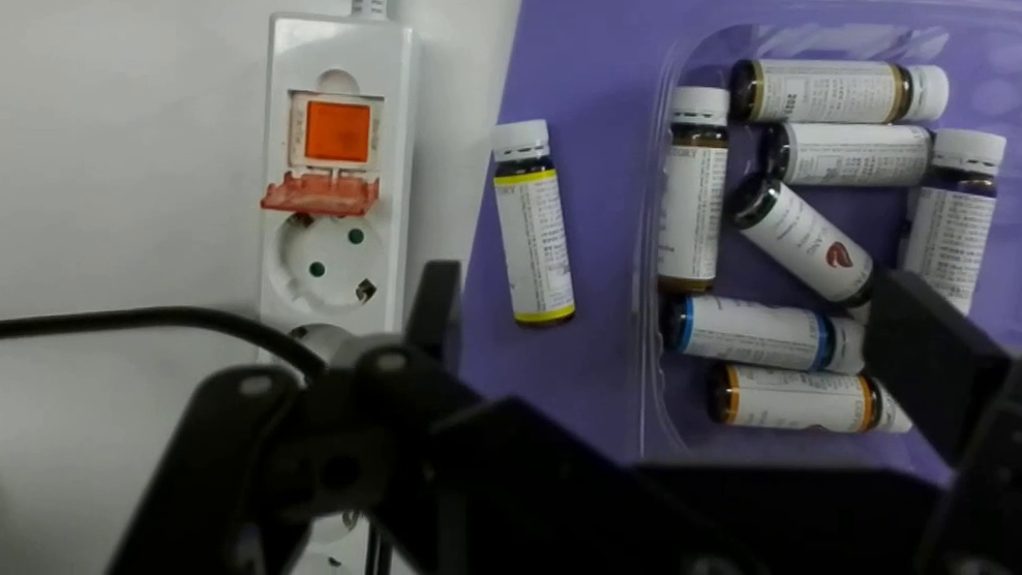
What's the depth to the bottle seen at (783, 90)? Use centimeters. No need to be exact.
28

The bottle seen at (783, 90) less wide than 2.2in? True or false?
true

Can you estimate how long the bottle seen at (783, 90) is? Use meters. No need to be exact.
0.08

